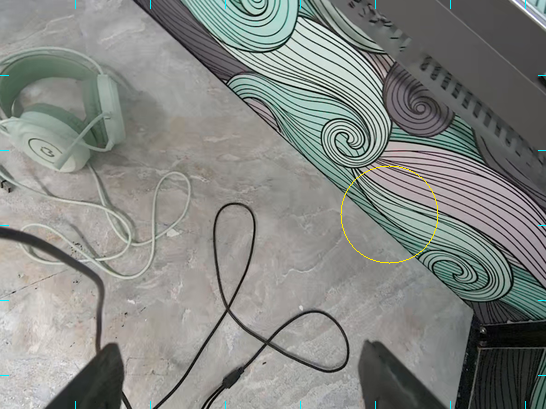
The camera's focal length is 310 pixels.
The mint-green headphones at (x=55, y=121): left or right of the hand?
left
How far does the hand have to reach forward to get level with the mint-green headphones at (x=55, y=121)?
35.1 centimeters
